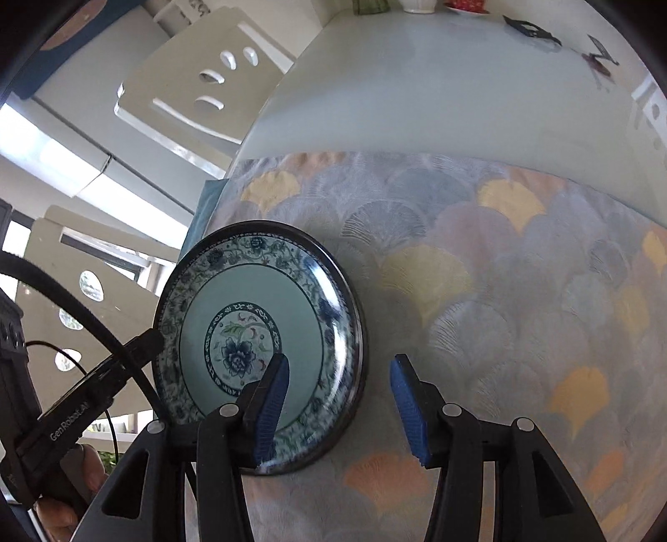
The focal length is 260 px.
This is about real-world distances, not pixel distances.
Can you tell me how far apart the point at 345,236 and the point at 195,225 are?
0.156 m

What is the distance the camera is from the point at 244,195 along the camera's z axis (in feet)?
0.686

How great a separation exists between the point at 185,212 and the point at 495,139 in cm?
92.5

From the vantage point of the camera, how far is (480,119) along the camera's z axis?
0.175m

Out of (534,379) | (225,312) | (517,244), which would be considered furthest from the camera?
(225,312)

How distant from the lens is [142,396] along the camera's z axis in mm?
323

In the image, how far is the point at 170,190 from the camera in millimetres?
680

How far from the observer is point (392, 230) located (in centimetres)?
16.6

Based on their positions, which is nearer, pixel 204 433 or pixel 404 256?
pixel 204 433

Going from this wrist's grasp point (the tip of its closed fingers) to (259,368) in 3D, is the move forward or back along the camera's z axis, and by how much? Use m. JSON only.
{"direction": "forward", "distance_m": 0.034}

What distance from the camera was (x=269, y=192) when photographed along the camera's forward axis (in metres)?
0.202

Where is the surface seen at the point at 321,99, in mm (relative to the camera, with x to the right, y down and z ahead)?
(-17, -231, 239)

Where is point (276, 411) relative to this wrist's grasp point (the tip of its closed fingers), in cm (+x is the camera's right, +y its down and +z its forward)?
(-2.4, 0.9, -3.7)

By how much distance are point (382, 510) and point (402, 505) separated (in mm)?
14

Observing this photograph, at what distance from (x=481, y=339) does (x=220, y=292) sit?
0.183m

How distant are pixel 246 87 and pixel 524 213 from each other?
1.555 ft

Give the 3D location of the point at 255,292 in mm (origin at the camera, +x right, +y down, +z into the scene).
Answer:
(-56, -2, 175)

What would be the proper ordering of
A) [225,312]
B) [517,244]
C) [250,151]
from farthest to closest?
[250,151], [225,312], [517,244]

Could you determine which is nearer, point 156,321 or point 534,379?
point 534,379

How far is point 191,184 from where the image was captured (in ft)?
2.488

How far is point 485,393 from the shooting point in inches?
5.03

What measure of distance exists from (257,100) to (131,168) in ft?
1.664

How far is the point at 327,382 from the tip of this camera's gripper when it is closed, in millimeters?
23

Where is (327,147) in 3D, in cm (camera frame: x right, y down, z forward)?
(-0.7, -13.4, 20.6)

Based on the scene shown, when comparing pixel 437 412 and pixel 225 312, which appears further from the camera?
pixel 225 312

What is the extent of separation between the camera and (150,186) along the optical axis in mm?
616

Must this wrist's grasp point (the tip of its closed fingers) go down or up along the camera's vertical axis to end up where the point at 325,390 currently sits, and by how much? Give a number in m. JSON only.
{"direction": "down", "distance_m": 0.019}
